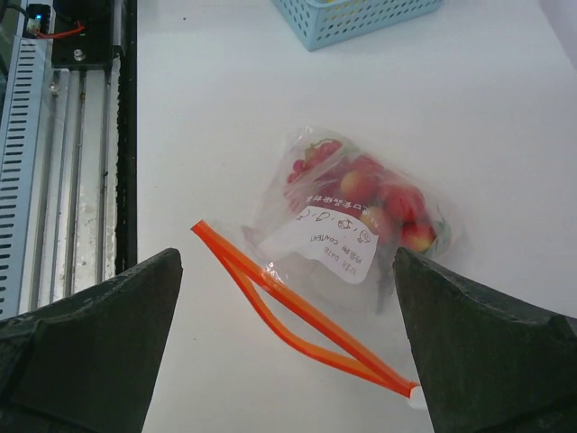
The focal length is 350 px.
- depth of the surface at <448, 373>: 10 centimeters.
- camera depth of the surface at <285, 38>: 52 centimeters.
- the surface at <206, 48> distance from viewpoint: 50 centimeters.
- the surface at <333, 249> depth (from camera): 25 centimeters.
- estimated depth of the surface at <234, 198>: 42 centimeters.
